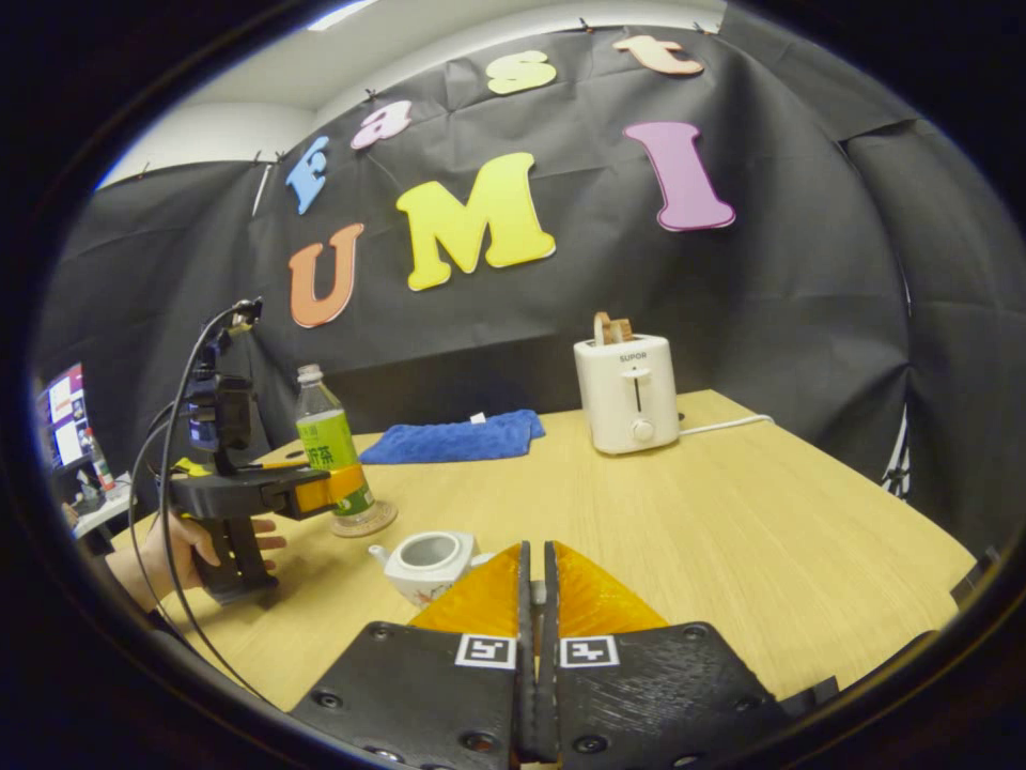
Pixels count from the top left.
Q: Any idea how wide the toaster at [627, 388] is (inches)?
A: approx. 5.2 in
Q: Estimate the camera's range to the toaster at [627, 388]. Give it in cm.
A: approx. 45.0 cm
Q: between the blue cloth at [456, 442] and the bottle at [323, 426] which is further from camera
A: the blue cloth
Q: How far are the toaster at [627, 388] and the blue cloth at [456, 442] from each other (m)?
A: approx. 0.333 m
